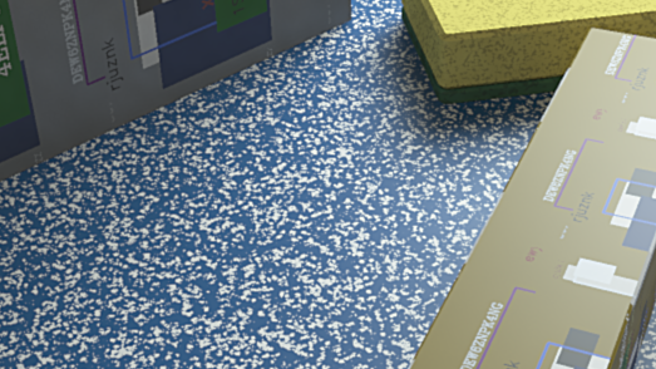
Q: Depth to pixel (190,364), please. In inches, please. Just the number.
A: 14.0
Q: What's the z-distance of the sponge @ (547,8) from the camera in inches? Just the number.
A: 18.0
Q: Give me the range from the camera to pixel (149,39). In inches, please. Just the number.
A: 17.5
Q: I need to know: is pixel (542,170) nearer the camera than pixel (178,59) is? (yes/no)
A: yes
Q: Is the gap between the camera and pixel (507,65) smaller than 9.2 in? (yes/no)
A: no
Q: Give me the depth of pixel (83,196). In inches, please. Just the number.
A: 16.6
